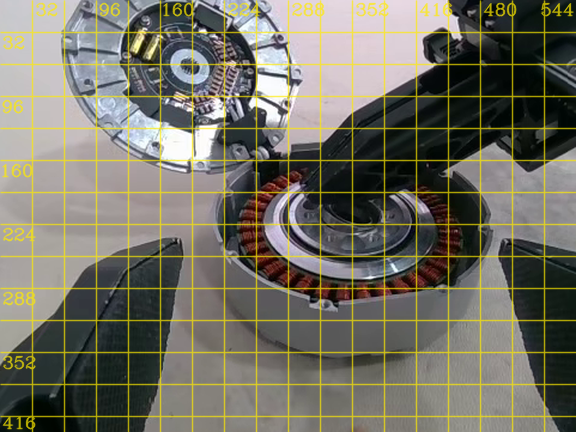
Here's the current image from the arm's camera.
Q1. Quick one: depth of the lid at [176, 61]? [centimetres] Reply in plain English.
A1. The camera is separated from the lid at [176, 61] by 18.8 cm.

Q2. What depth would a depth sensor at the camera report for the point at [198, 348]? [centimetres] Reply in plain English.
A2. Judging by eye, the point at [198, 348] is 15.4 cm from the camera.

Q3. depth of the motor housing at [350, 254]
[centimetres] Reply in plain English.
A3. Relative to the camera, the motor housing at [350, 254] sits at a depth of 15.0 cm.

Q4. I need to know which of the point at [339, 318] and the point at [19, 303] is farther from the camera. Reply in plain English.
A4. Of the point at [339, 318] and the point at [19, 303], the camera is farther from the point at [19, 303].

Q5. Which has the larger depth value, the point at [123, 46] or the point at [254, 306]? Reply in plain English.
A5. In terms of distance to the camera, between the point at [123, 46] and the point at [254, 306] the larger belongs to the point at [123, 46].

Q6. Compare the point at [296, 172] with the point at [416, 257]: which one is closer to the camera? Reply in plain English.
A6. When the point at [296, 172] and the point at [416, 257] are compared by distance to the camera, the closer is the point at [416, 257].

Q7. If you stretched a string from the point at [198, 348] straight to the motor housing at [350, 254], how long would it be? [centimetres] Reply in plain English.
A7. The estimated distance from the motor housing at [350, 254] to the point at [198, 348] is 5.8 cm.

